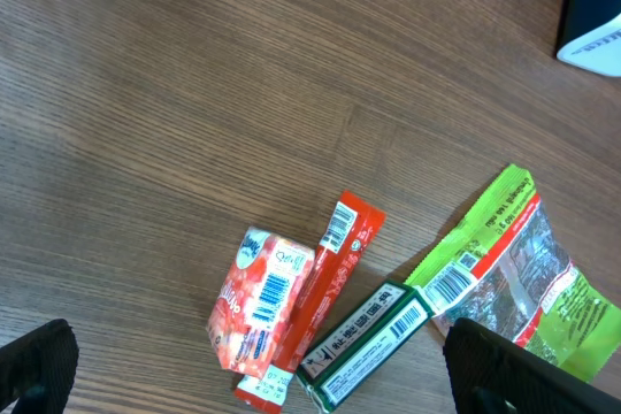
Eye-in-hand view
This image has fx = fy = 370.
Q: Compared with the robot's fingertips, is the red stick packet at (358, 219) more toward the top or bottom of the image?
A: The red stick packet at (358, 219) is closer to the top edge than the robot's fingertips.
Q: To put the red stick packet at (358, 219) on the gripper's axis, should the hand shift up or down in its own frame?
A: In the gripper's own frame, the vertical direction toward the red stick packet at (358, 219) is down.
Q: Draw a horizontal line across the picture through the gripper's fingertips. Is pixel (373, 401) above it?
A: No.
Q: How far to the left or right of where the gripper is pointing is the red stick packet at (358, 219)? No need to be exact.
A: The arm's lateral step to align the jaws with the red stick packet at (358, 219) is 6 cm right.
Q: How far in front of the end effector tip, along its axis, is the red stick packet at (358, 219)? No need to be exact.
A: In the gripper's forward direction, the gap from the tips to the red stick packet at (358, 219) measures 15 cm.
